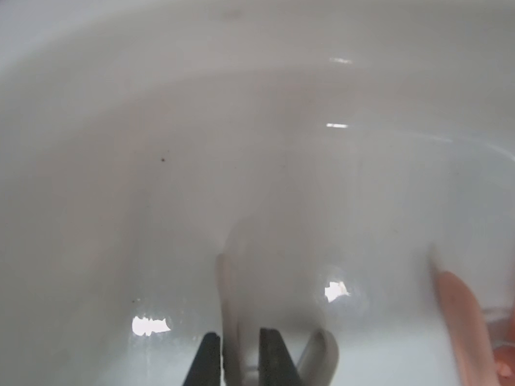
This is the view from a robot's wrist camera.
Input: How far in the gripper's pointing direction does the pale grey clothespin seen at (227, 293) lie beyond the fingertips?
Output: The pale grey clothespin seen at (227, 293): 12 mm.
